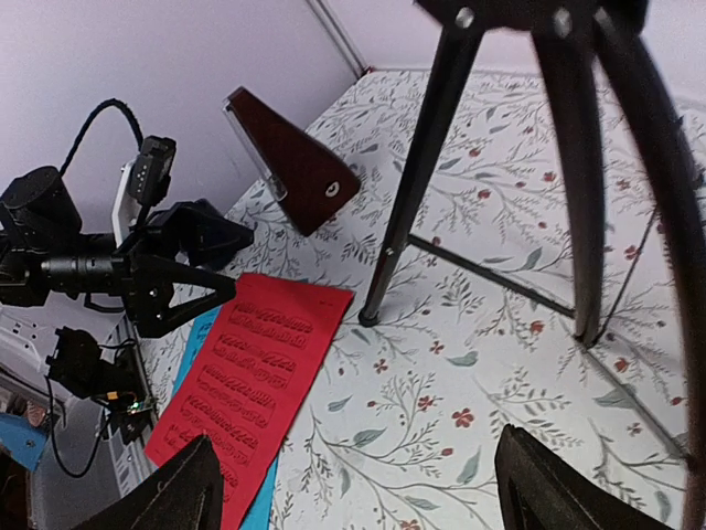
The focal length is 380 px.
Measured point to point, the spot at <370, 360> and the small brown wooden pyramid metronome near <292, 166> are 24.9 cm apart.
Relative to the camera, the small brown wooden pyramid metronome near <292, 166> sits at a depth of 44.4 cm.
Judging by eye, the spot at <95, 239> is 28.0 cm from the camera.
